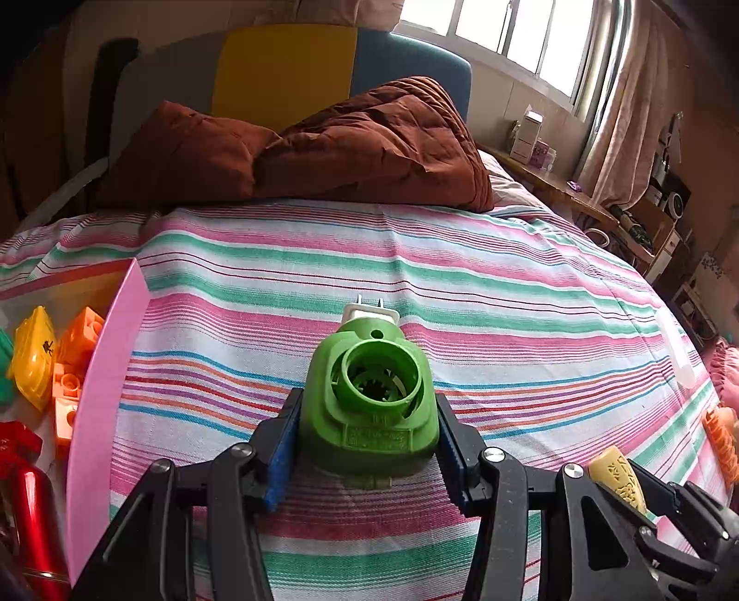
Prompt: dist the surface at x=230, y=459 to the surface at x=531, y=427?
Response: Roughly 14.7 centimeters.

Prompt: dist the surface at x=261, y=389 to the surface at x=431, y=149?
Response: Roughly 33.3 centimeters.

Prompt: dist the surface at x=578, y=225 to the surface at x=468, y=380?
Response: Roughly 104.0 centimeters.

Prompt: Estimate how far from the lens the surface at x=230, y=459 is.
Response: Roughly 6.9 centimeters.

Prompt: How far away does the surface at x=531, y=427 sit from the point where this was shot?
Response: Roughly 13.2 centimeters.

Prompt: What's the camera depth reading for the surface at x=578, y=225?
Response: Roughly 78.5 centimeters.

Prompt: Now determine: the surface at x=431, y=149 or the surface at x=468, y=380, which is farther from the camera?
Response: The surface at x=431, y=149.

